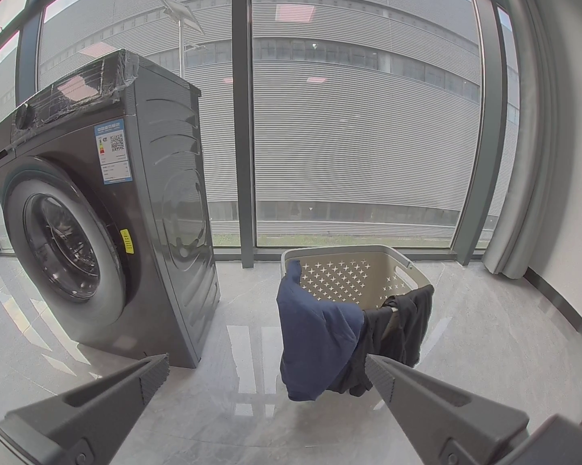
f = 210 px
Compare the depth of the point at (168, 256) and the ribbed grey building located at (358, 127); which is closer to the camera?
The point at (168, 256)
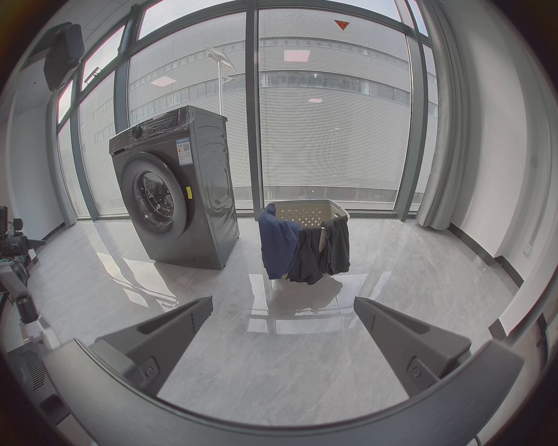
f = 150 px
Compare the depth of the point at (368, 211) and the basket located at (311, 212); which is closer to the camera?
The basket located at (311, 212)
